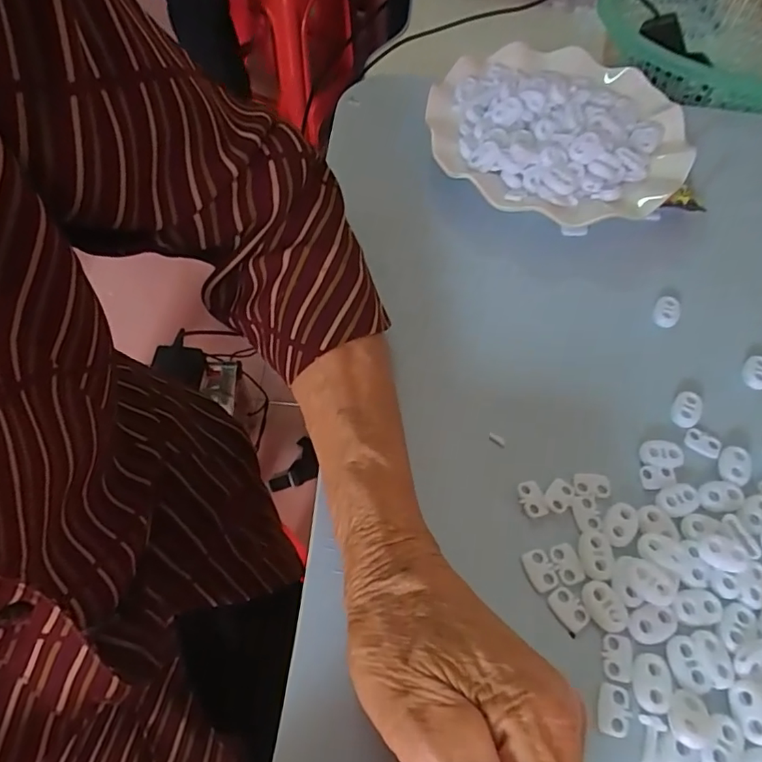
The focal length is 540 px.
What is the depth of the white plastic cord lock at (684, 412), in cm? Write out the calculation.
Opposite edges: (686, 390), (686, 429)
True size: about 2.1 cm
Apparent size = 429 - 390 = 39 px
Distance = focal length * true size / apparent size = 540 * 2.1 / 39 = 29.1 cm
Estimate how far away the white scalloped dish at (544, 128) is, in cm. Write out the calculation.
Opposite edges: (431, 87), (686, 181)
True size: about 19.3 cm
Apparent size = sqrt((686 - 431)^2 + (181 - 87)^2) = 272 px
Distance = focal length * true size / apparent size = 540 * 19.3 / 272 = 38.3 cm
